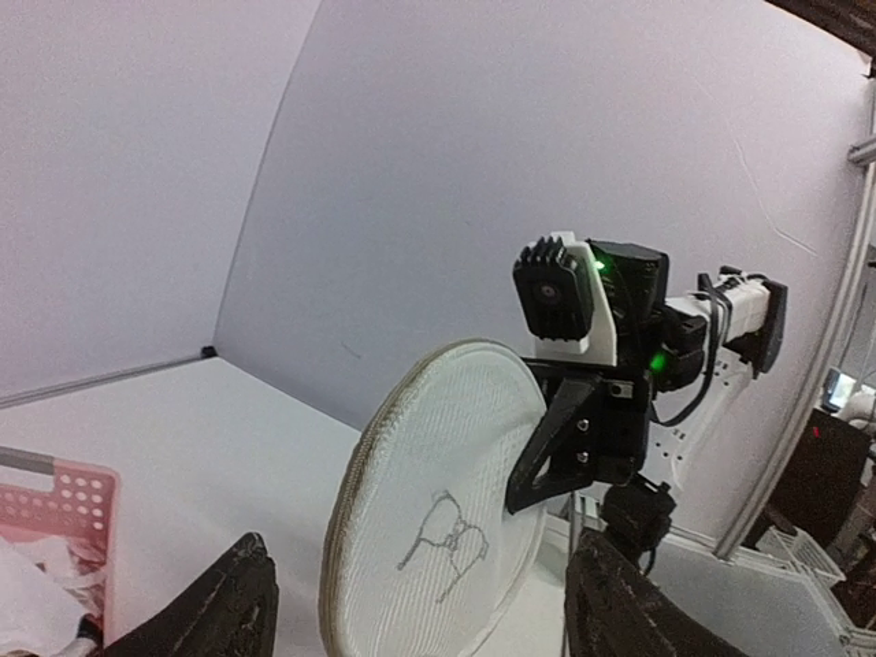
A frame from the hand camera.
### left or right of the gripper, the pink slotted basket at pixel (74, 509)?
left

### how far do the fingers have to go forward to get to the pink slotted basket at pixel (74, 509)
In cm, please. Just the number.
14.4

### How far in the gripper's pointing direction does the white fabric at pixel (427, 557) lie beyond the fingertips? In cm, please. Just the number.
4.7

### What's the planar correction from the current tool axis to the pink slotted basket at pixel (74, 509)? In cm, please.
30.7 left, 19.2 down

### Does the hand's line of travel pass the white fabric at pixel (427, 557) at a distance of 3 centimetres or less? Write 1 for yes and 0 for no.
0

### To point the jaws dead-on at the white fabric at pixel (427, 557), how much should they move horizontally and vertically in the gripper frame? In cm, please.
0.1 right, 6.4 down

